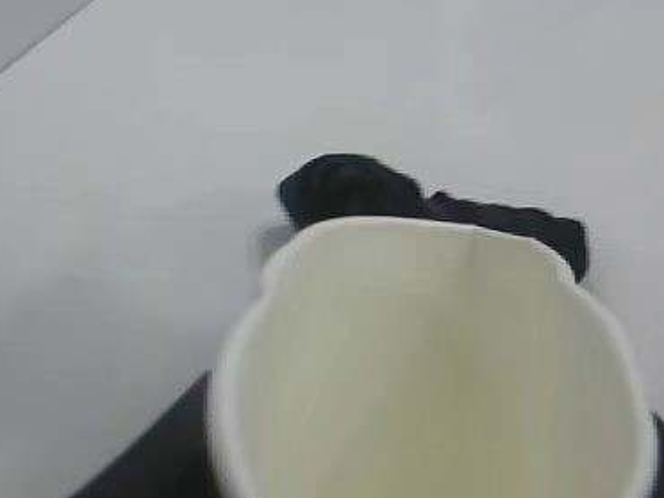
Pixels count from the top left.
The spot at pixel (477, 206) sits 390 millimetres from the camera.
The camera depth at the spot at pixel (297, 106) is 468 millimetres.
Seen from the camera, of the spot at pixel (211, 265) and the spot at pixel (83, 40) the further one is the spot at pixel (83, 40).
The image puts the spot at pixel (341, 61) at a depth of 503 millimetres.
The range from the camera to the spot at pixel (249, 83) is 492 millimetres.
